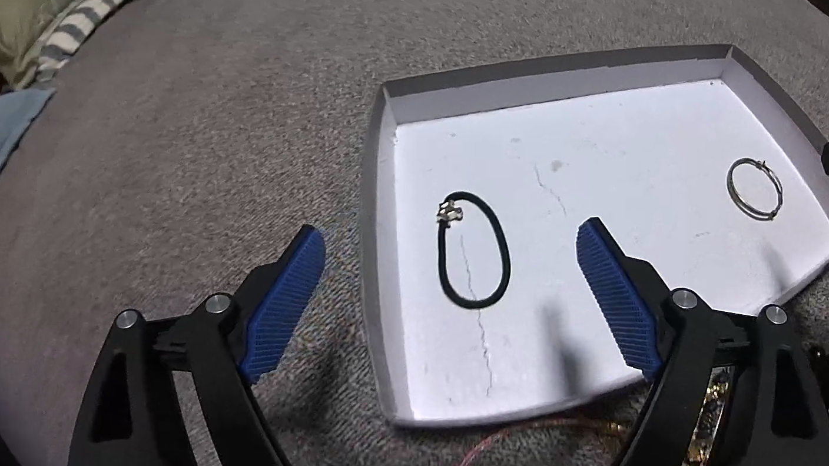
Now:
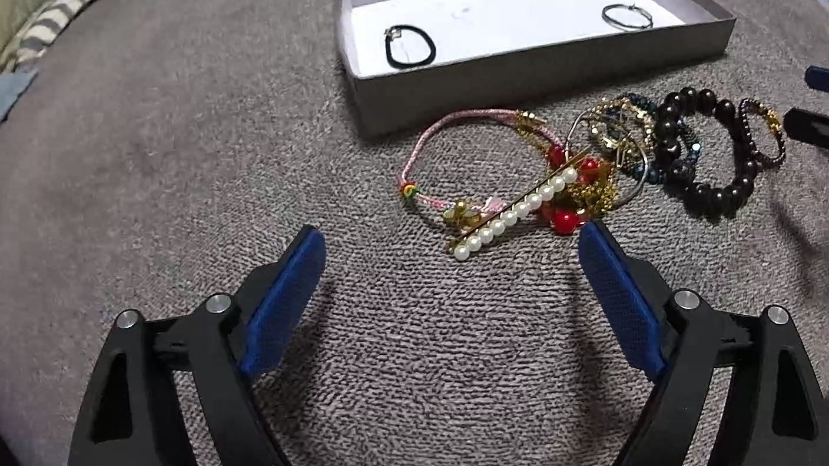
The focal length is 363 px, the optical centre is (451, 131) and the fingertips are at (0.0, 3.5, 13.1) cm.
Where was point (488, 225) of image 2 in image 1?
out of view
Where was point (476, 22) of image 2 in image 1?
[570, 195]
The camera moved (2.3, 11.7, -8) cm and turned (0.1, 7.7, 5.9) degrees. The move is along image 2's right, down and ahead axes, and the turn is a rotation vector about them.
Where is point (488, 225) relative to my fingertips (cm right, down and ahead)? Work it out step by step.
Same point in image 1: out of view, so can't triangulate
Depth: about 13.5 cm
Right of the camera = (x - centre x) * depth / focal length = (488 - 451) * 13.5 / 363 = 1.4 cm
Down from the camera = (y - centre y) * depth / focal length = (225 - 131) * 13.5 / 363 = 3.5 cm
Offset = (right, down, depth) - fingertips = (1.4, 3.5, 13.5) - (0.0, 3.5, 13.1) = (1.4, 0.0, 0.4) cm
If I closed now, would that point be between the fingertips? yes
